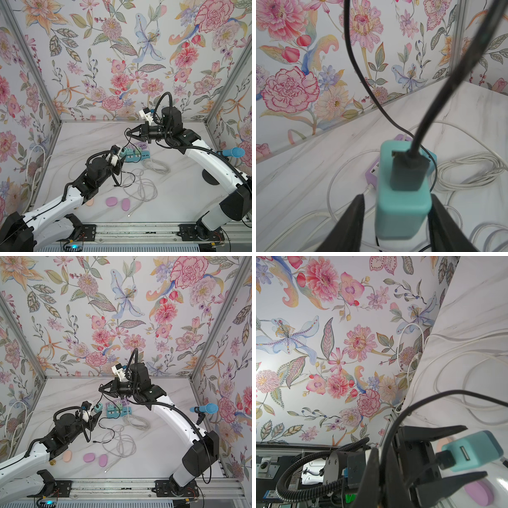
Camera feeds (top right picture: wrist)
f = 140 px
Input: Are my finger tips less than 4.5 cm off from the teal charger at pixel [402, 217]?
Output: yes
